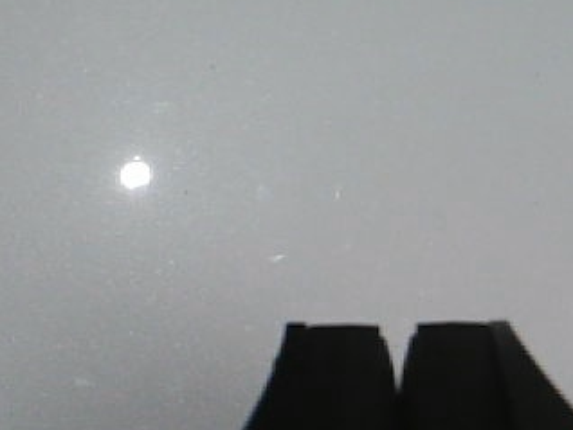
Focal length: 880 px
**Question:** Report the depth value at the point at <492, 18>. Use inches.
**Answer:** Approximately 15 inches.

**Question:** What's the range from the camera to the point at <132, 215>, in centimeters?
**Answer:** Approximately 34 centimeters.

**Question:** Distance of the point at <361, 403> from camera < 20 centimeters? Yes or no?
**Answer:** Yes.

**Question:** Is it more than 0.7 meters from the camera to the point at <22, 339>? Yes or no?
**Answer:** No.

